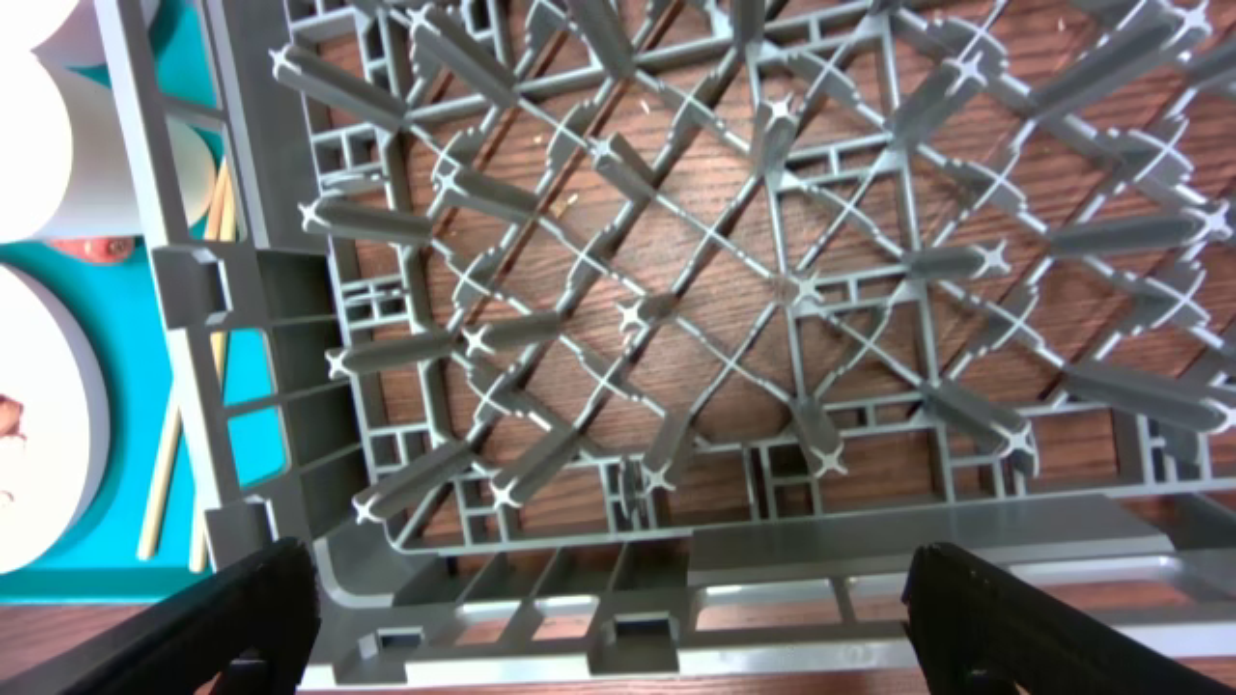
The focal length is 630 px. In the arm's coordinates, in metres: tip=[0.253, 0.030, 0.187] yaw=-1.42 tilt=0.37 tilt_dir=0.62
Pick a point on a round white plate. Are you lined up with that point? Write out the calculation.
Round white plate: pixel (53, 464)
Spot straight below the gripper: (688, 378)
Offset right in the picture ≈ -0.358 m
Offset up in the picture ≈ -0.061 m
Picture right, in the arm's axes = (cos(yaw), sin(yaw)) = (cos(-1.42), sin(-1.42)) = (0.150, -0.989)
Picture up, in the arm's axes = (-sin(yaw), cos(yaw)) = (0.989, 0.150)
Move = offset right · picture right + offset up · picture up = -0.358 · (0.150, -0.989) + (-0.061) · (0.989, 0.150) = (-0.114, 0.345) m
Goal = tip + move = (0.253, 0.030) + (-0.114, 0.345) = (0.139, 0.375) m
Length of the move = √((-0.114)² + 0.345²) = 0.363 m
Lined up (within 0.02 m)? 0.363 ≥ 0.02, so no
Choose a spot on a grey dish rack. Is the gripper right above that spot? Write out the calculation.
Grey dish rack: pixel (516, 605)
Spot straight below the gripper: (688, 378)
Offset right in the picture ≈ -0.063 m
Offset up in the picture ≈ -0.084 m
Picture right, in the arm's axes = (cos(yaw), sin(yaw)) = (cos(-1.42), sin(-1.42)) = (0.150, -0.989)
Picture up, in the arm's axes = (-sin(yaw), cos(yaw)) = (0.989, 0.150)
Move = offset right · picture right + offset up · picture up = -0.063 · (0.150, -0.989) + (-0.084) · (0.989, 0.150) = (-0.093, 0.050) m
Goal = tip + move = (0.253, 0.030) + (-0.093, 0.050) = (0.160, 0.080) m
Length of the move = √((-0.093)² + 0.050²) = 0.106 m
Lined up (within 0.02 m)? 0.106 ≥ 0.02, so no
